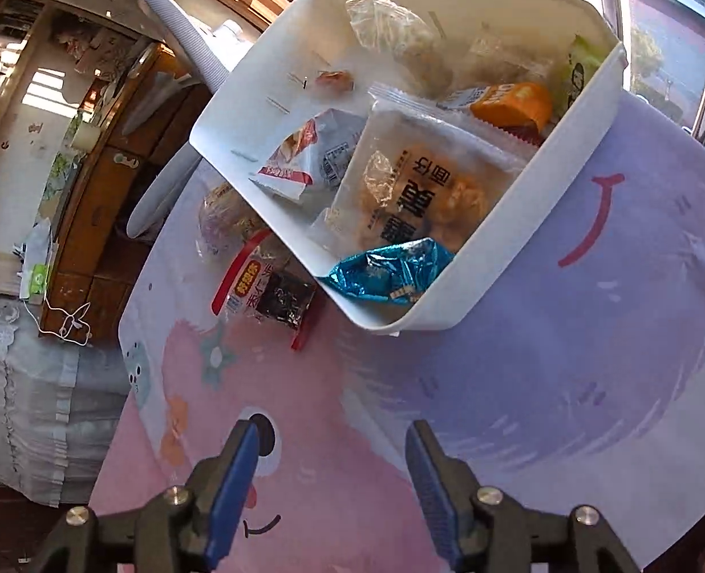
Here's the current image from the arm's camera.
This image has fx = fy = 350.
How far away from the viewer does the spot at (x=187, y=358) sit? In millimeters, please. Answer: 386 mm
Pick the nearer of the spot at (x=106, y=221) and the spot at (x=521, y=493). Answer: the spot at (x=521, y=493)
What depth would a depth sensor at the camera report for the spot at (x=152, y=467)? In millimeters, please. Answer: 622 mm
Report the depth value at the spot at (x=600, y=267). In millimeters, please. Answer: 177 mm
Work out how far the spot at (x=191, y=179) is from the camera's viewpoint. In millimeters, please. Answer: 472 mm
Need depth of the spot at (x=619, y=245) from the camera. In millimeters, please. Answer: 172 mm
